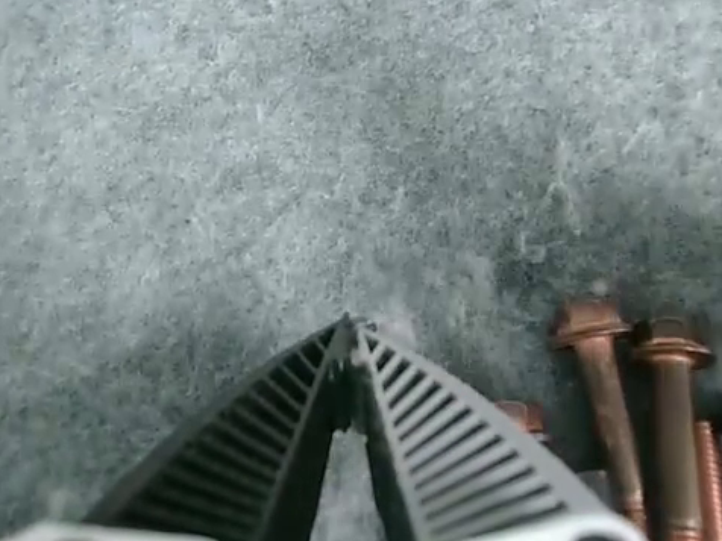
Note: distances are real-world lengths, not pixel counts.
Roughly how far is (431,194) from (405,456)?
0.340ft

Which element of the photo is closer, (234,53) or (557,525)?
(557,525)

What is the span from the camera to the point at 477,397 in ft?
0.346

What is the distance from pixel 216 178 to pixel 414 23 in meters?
0.077

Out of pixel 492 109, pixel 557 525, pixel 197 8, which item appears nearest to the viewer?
pixel 557 525

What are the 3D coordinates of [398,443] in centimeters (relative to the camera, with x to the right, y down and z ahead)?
(0.5, 2.5, 9.8)

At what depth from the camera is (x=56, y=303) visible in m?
0.189

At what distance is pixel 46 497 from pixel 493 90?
0.160 m

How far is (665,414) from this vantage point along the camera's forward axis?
153 mm

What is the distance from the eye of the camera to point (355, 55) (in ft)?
0.674

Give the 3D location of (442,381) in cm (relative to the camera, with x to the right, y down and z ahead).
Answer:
(1.3, 1.8, 11.1)

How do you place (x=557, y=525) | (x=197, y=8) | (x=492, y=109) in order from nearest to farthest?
(x=557, y=525) → (x=492, y=109) → (x=197, y=8)

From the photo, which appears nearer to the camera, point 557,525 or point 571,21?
point 557,525

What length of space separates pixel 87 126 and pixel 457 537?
17.4 cm

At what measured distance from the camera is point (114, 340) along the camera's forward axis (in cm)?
18.3

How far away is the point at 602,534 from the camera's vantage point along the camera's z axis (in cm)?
7.7

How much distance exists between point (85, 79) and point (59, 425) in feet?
0.346

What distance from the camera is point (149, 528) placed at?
8.4cm

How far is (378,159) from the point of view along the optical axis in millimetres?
192

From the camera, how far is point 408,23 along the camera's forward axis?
0.207 meters

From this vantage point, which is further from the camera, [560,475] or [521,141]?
[521,141]

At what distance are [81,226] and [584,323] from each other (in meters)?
0.139

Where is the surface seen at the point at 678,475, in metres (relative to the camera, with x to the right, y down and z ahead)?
(0.068, 0.044, 0.147)
